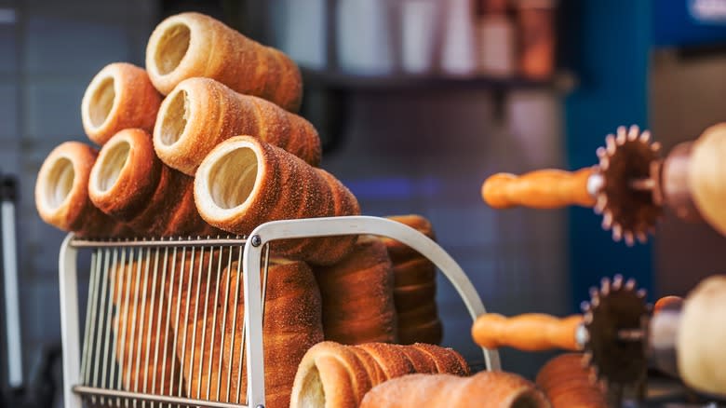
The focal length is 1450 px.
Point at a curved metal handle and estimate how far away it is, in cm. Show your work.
Position in the image: (358, 228)
Opposite edges: (247, 241), (470, 280)
Size in the image = √((470 − 247)² + (280 − 241)²) = 226 px
True size ≈ 23.2 cm
Distance from the camera = focal length × true size / size in the image = 1450 × 23.2 / 226 = 148.8 cm
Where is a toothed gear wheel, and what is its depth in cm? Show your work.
Position in the image: (620, 189)
Opposite edges: (624, 127), (628, 245)
Size in the image = √((628 − 624)² + (245 − 127)²) = 118 px
True size ≈ 9.2 cm
Distance from the camera = focal length × true size / size in the image = 1450 × 9.2 / 118 = 113.1 cm
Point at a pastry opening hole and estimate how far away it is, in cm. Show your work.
Position in the image: (233, 178)
Opposite edges: (219, 206), (248, 147)
Size in the image = √((248 − 219)² + (206 − 147)²) = 66 px
True size ≈ 6.6 cm
Distance from the camera = focal length × true size / size in the image = 1450 × 6.6 / 66 = 145.0 cm
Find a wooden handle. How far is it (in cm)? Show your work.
Position in the image: (538, 189)
Opposite edges: (481, 192), (586, 187)
Size in the image = √((586 − 481)² + (192 − 187)²) = 105 px
True size ≈ 8.5 cm
Distance from the camera = focal length × true size / size in the image = 1450 × 8.5 / 105 = 117.4 cm
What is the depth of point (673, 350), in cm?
109.8
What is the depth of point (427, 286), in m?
1.702
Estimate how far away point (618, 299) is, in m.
1.133
